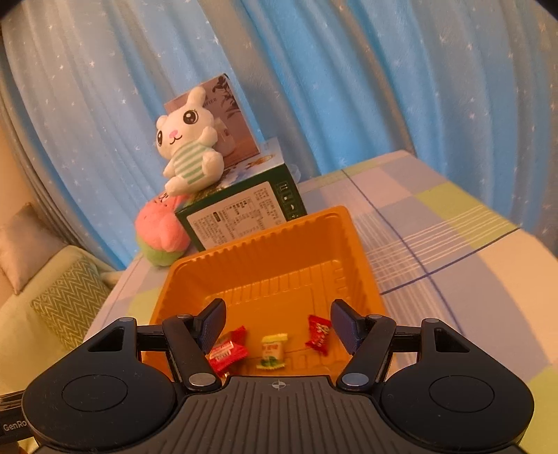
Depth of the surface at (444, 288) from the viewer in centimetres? Roughly 24.7 centimetres.
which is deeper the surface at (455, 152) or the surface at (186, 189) That would be the surface at (455, 152).
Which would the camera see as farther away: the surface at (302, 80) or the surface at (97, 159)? I think the surface at (97, 159).
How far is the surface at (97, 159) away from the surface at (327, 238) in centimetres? I'd say 104.2 centimetres.
